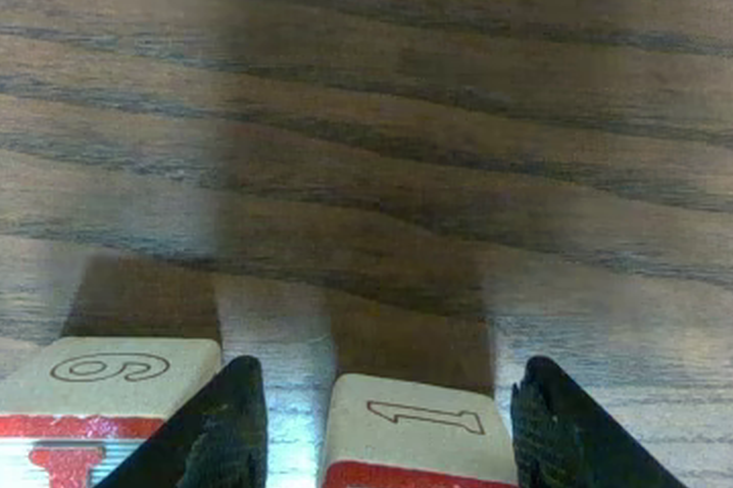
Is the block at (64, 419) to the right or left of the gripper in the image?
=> left
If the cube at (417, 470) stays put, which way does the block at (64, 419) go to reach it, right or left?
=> right
